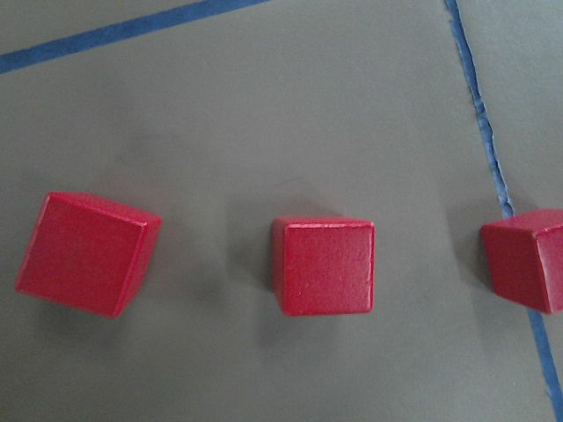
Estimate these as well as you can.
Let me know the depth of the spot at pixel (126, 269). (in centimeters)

19.9 cm

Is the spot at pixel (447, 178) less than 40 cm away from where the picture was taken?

yep

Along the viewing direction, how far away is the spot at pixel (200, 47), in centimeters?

25.1 cm

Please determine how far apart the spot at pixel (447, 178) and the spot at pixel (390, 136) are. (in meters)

0.049 m

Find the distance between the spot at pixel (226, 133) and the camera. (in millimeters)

254 mm

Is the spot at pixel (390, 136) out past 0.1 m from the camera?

yep

